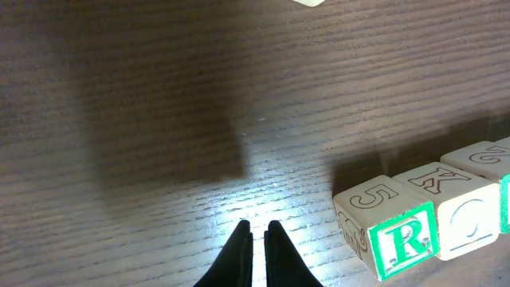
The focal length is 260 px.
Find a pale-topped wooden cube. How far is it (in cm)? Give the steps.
Location: (385, 214)
Edges: (347, 243), (432, 203)
Size in the image = sqrt((432 - 347)**2 + (243 - 203)**2) = 94 px
Real size ~ 4.1 cm
Distance from the camera = focal length * real size / size in the image = 260 * 4.1 / 94 = 11.3 cm
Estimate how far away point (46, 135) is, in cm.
9.8
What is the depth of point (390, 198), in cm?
11.1
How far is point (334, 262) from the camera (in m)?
0.138
